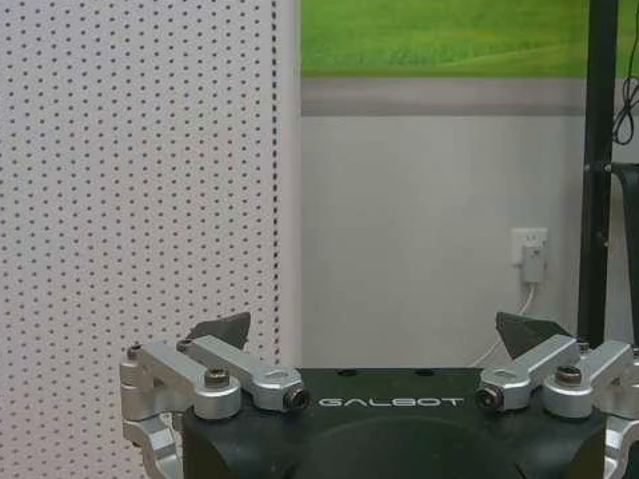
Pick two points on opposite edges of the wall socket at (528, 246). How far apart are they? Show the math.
Real size ≈ 7.6 cm
Edge pixels: (511, 246), (544, 246)
Size in the image = 544 − 511 = 33 px
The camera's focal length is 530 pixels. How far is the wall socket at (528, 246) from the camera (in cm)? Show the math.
Depth = focal length × real size / size in the image = 530 × 7.6 / 33 = 122.1 cm
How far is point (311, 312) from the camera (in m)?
1.20
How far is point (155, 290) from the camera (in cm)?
64.6
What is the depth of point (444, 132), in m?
1.18
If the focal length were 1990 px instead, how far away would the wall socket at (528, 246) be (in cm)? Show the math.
Depth = focal length × real size / size in the image = 1990 × 7.6 / 33 = 458.3 cm
